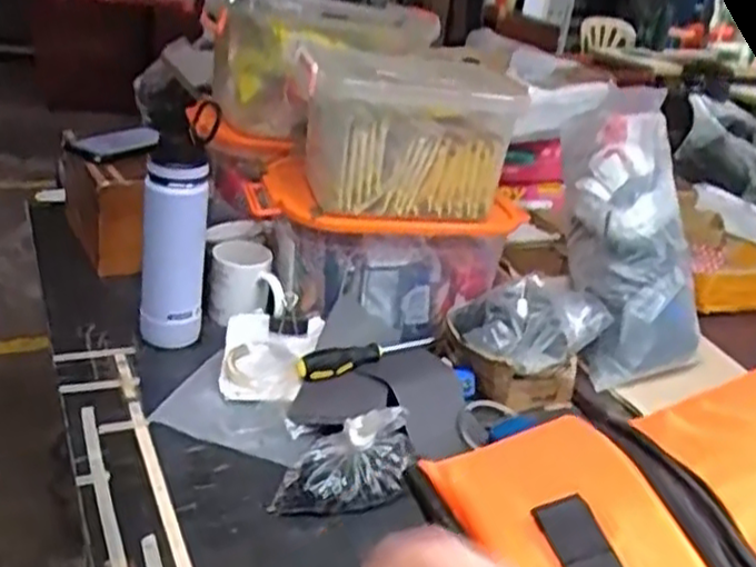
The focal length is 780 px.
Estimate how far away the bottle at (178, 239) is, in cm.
96.0
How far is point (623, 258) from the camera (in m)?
1.03
